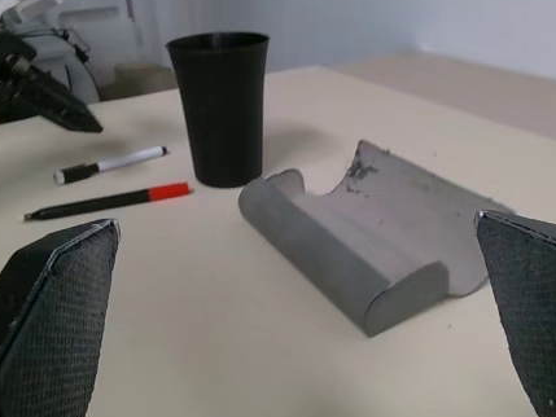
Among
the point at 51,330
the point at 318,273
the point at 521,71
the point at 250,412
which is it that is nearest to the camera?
the point at 51,330

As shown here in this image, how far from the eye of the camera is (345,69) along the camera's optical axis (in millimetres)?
807

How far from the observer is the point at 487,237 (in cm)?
9.9

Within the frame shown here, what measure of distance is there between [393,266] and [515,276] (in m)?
0.232

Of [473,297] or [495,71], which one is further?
[495,71]

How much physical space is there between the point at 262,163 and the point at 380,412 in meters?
0.290

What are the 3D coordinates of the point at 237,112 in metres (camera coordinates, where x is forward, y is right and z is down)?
(0.397, -0.031, -0.075)

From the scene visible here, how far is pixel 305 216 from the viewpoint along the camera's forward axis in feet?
1.049

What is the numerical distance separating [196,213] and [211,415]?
195mm

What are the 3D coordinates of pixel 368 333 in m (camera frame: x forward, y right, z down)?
(0.268, 0.047, 0.065)

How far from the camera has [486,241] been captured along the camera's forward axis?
0.099m

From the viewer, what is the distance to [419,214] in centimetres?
37.0

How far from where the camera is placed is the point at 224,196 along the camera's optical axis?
42.1 centimetres

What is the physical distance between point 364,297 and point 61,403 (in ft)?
0.689

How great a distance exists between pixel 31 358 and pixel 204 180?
0.370m

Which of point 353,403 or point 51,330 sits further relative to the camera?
point 353,403

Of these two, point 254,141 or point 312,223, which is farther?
point 254,141

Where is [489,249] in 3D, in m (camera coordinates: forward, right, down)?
(0.099, 0.040, 0.008)

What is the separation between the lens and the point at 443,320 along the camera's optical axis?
0.922ft

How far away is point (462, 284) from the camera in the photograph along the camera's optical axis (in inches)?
12.03

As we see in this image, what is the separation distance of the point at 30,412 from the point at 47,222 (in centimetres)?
35.7

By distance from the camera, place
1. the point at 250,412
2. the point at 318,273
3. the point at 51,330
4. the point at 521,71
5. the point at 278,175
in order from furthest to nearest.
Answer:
the point at 521,71 → the point at 278,175 → the point at 318,273 → the point at 250,412 → the point at 51,330

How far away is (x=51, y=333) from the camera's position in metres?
0.067
